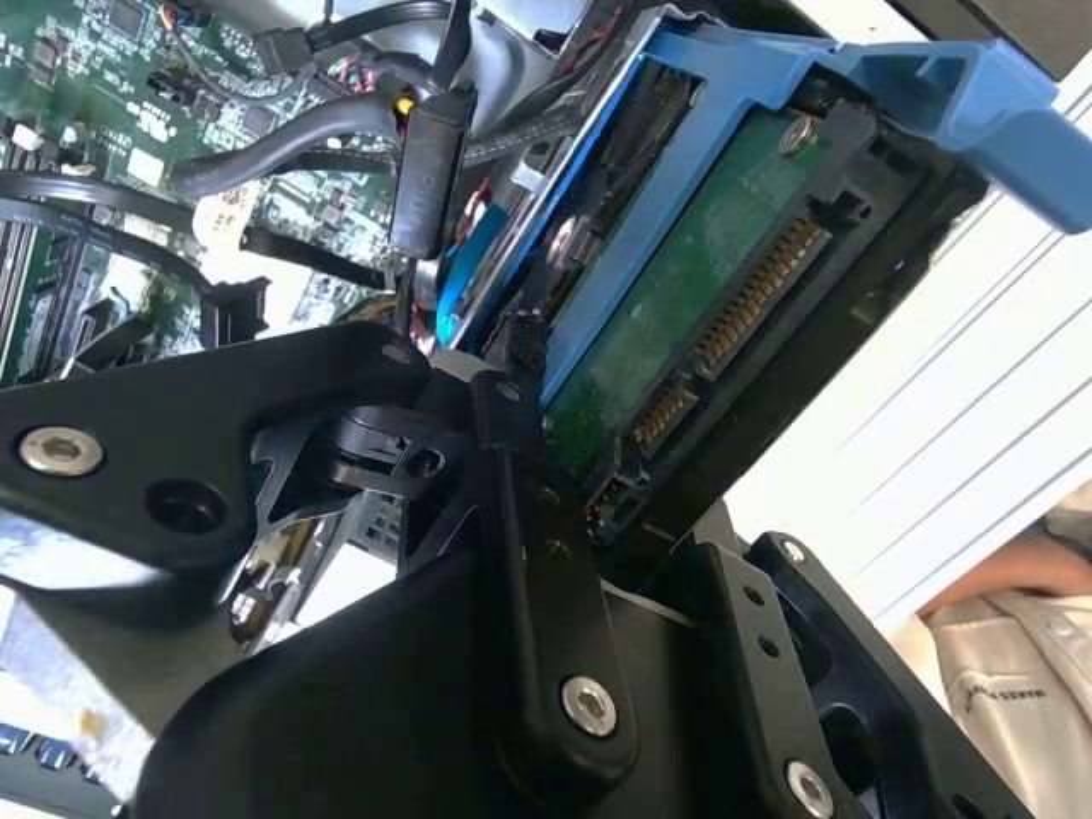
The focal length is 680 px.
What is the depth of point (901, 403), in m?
0.366
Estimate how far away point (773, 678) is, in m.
0.079
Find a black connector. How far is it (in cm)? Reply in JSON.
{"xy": [232, 307], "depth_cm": 14.3}
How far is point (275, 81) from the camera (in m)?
0.276
